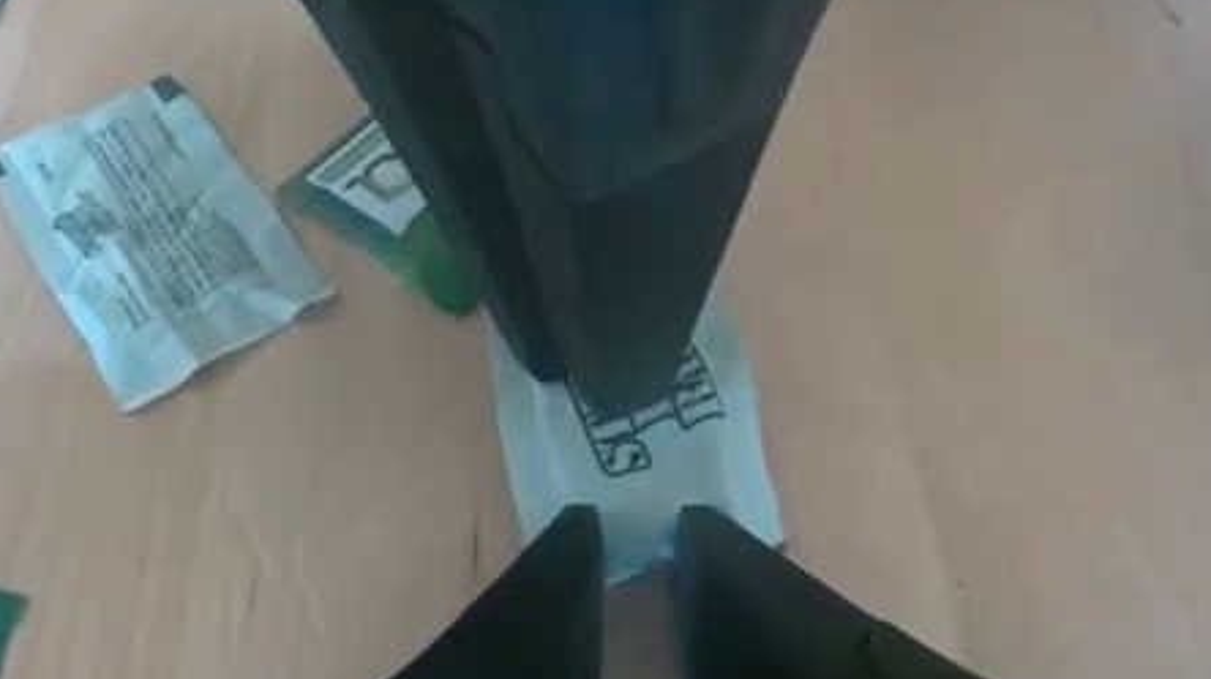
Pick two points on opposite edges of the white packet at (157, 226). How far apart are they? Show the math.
True span ≈ 3.4 cm
Edge pixels: (52, 288), (245, 175)
Apparent span = √((245 - 52)² + (288 - 175)²) = 224 px
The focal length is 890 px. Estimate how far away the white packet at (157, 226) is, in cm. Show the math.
Depth = focal length · true span / apparent span = 890 · 3.4 / 224 = 13.5 cm
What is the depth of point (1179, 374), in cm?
12.0
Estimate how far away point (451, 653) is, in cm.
6.7
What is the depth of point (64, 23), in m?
0.164
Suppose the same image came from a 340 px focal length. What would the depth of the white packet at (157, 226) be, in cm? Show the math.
Depth = focal length · true span / apparent span = 340 · 3.4 / 224 = 5.2 cm
